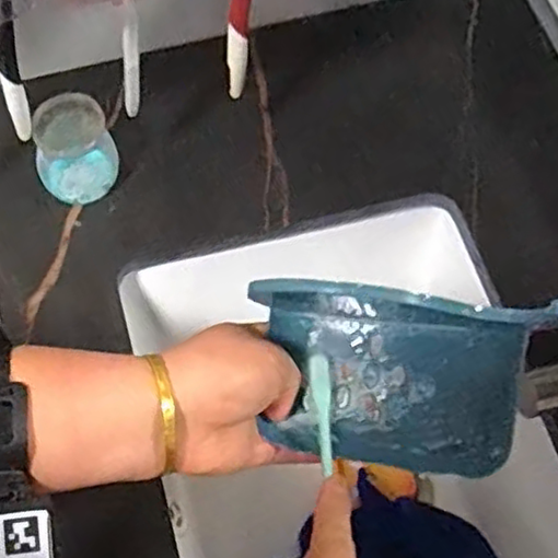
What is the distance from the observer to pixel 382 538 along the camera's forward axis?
0.632 m

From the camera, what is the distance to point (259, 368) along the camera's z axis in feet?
1.191

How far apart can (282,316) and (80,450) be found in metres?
0.140

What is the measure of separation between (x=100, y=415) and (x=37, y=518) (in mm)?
54

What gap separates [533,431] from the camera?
0.727 meters

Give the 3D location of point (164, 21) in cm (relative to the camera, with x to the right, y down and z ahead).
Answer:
(-9.7, -21.1, 62.6)

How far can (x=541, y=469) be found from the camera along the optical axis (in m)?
0.703

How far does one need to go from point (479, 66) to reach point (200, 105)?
0.234 m

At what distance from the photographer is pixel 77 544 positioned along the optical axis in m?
0.488

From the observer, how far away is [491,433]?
37.2 centimetres

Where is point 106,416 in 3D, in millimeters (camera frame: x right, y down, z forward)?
(-79, 63, 330)

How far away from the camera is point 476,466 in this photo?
368 mm

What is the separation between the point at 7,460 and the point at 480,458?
0.221 metres

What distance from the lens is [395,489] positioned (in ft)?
2.118

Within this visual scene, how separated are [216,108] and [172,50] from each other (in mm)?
69

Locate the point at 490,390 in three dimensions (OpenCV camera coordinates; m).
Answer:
(0.100, 0.055, 0.382)

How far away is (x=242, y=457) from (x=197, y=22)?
399 mm

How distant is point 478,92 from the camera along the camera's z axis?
2.206ft
